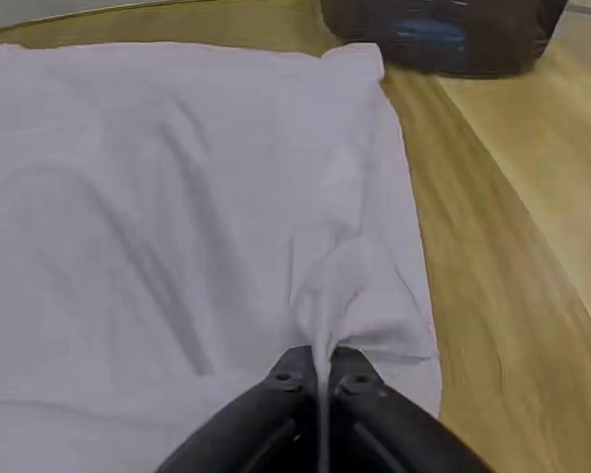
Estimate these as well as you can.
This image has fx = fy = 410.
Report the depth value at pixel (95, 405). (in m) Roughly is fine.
0.15 m
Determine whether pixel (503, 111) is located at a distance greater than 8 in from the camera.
yes
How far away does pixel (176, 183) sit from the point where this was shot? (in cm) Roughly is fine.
23 cm
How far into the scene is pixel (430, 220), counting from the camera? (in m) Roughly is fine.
0.25 m
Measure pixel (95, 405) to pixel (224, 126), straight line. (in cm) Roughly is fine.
19 cm
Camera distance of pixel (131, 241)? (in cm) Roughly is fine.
21 cm
